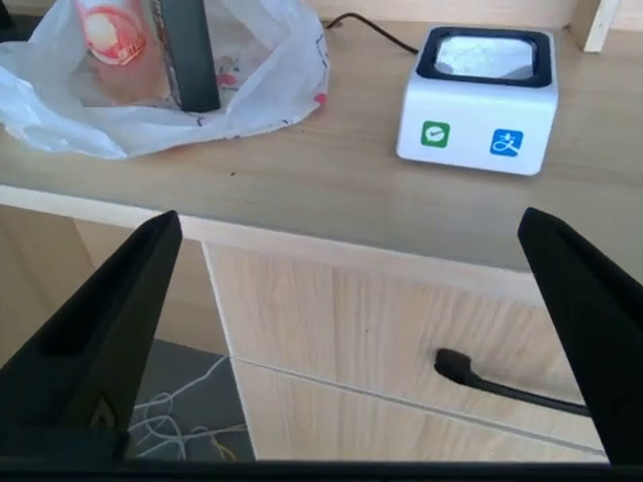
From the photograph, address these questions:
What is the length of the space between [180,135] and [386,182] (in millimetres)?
140

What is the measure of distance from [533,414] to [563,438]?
0.035m

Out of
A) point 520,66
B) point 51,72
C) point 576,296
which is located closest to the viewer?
point 576,296

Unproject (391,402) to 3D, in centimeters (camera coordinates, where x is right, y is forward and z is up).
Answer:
(5.5, 34.2, -12.6)

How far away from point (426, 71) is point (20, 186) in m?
0.295

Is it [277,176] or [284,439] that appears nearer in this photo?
[277,176]

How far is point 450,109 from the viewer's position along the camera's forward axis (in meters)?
0.275

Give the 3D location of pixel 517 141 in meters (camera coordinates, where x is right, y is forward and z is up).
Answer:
(0.122, 0.273, 0.062)

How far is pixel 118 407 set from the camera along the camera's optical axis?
0.081 meters

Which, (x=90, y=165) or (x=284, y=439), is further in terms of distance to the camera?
(x=284, y=439)

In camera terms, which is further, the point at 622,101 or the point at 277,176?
the point at 622,101

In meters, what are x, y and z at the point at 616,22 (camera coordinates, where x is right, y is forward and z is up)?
(0.363, 0.537, 0.270)

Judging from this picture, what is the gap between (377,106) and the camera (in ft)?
1.239

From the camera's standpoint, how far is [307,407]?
1.241 ft

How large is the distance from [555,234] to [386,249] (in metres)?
0.136

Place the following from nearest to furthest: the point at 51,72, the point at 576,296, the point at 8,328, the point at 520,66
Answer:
the point at 576,296 < the point at 520,66 < the point at 51,72 < the point at 8,328

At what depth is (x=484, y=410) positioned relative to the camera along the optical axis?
0.320m

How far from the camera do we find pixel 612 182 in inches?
11.35

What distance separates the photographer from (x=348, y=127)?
350 millimetres

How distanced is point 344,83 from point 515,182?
19.8 cm

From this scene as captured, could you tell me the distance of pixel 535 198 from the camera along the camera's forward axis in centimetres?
27.6

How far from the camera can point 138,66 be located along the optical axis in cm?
39.4

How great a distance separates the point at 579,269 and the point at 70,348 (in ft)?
0.344
